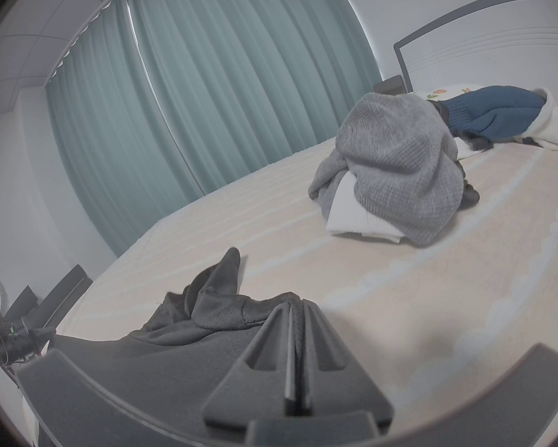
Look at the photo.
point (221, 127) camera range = 1165 millimetres
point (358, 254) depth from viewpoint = 153 millimetres
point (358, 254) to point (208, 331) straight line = 144 millimetres
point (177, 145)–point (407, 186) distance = 1558 millimetres
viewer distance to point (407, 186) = 104 millimetres
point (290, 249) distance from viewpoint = 208 millimetres
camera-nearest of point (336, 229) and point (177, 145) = point (336, 229)
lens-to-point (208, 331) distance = 119 millimetres
